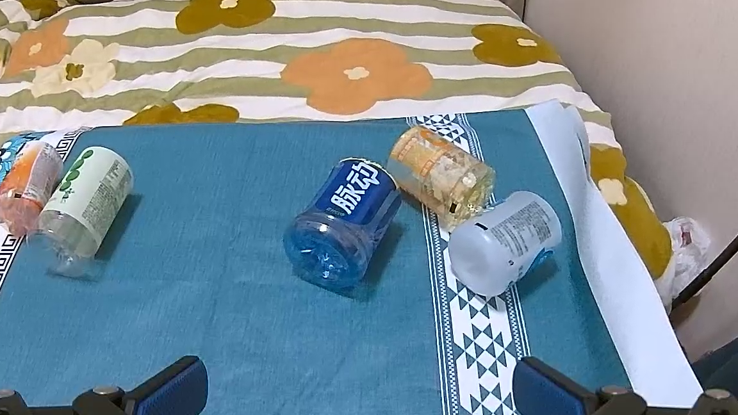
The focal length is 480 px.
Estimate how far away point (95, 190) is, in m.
0.364
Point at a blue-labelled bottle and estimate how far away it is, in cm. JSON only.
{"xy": [333, 239], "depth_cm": 33.1}
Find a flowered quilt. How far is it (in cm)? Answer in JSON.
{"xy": [333, 46], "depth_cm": 96.7}
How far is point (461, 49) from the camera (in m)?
0.978
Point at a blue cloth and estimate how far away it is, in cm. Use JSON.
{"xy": [329, 387], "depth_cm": 32.1}
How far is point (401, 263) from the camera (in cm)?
38.9
